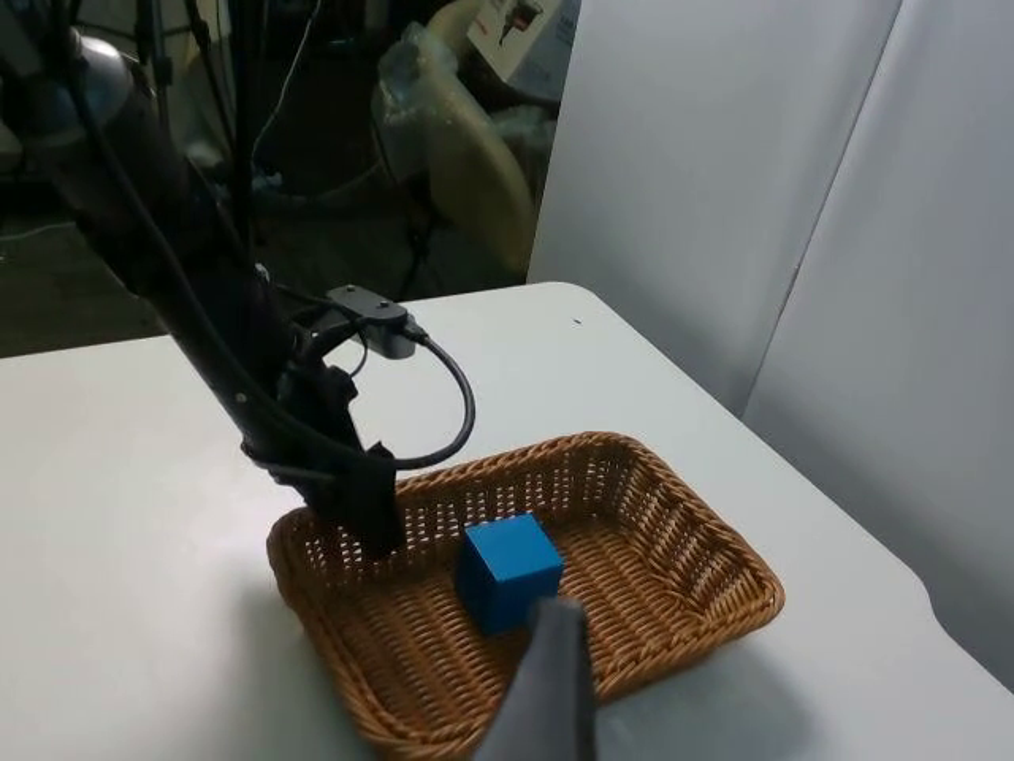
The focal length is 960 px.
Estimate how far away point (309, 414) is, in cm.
53.5
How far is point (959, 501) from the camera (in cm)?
77.5
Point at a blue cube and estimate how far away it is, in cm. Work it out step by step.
Pixel: (512, 569)
Edges: (458, 594), (555, 546)
Size in the image = √((555 - 458)² + (594 - 546)²) = 108 px
Actual size ≈ 7.3 cm
Distance from the camera = focal length · actual size / size in the image = 960 · 7.3 / 108 = 64.9 cm
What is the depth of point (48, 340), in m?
2.079
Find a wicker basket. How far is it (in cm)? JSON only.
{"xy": [634, 476], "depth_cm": 72.4}
